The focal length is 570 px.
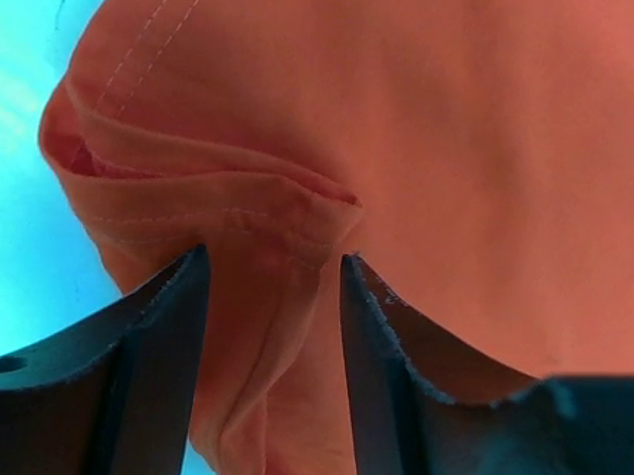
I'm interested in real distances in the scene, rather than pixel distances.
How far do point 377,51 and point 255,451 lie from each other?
13.1 cm

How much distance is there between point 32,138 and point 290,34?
0.220 feet

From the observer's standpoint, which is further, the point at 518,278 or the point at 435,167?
the point at 518,278

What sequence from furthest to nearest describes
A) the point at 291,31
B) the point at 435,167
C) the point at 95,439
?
the point at 435,167, the point at 291,31, the point at 95,439

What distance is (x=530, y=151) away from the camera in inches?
6.89

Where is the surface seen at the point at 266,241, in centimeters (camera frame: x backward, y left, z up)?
(-16.2, 1.4, -0.1)

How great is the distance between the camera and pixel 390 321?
0.321 ft

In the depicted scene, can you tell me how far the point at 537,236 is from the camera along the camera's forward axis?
7.49 inches

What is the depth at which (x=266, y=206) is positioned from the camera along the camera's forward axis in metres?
0.157

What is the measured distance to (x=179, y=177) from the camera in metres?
0.144

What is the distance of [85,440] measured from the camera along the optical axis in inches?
2.58

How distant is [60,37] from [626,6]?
15.4cm

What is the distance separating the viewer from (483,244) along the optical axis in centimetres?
18.5

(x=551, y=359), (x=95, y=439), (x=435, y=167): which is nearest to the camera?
(x=95, y=439)

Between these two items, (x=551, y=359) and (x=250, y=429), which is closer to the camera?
(x=250, y=429)

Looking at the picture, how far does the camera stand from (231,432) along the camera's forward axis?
0.589 feet

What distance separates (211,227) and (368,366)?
0.254 ft

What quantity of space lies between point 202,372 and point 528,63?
131 millimetres

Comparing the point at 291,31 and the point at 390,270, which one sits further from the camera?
the point at 390,270

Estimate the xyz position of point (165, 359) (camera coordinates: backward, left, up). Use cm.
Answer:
(-10.1, 2.7, -2.2)

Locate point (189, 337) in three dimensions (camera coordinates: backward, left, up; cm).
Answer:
(-12.3, 2.7, -2.1)

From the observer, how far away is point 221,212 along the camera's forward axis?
153mm

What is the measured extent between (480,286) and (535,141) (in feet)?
0.166
